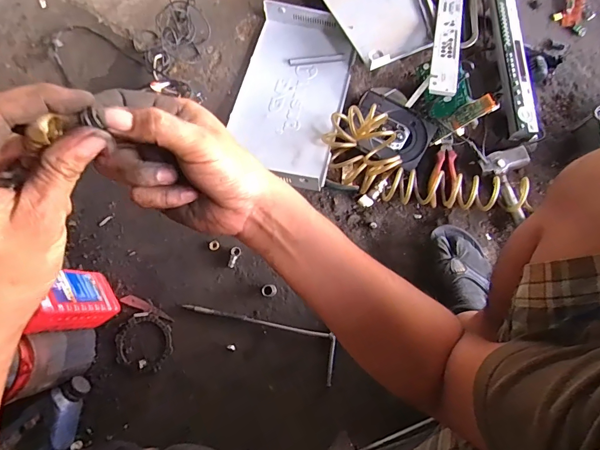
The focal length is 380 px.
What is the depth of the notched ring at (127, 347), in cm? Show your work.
Opposite edges: (144, 312), (144, 373)
True span ≈ 12.2 cm
Span in the image = 373 - 312 = 61 px
Depth = focal length × true span / span in the image = 380 × 12.2 / 61 = 76.0 cm
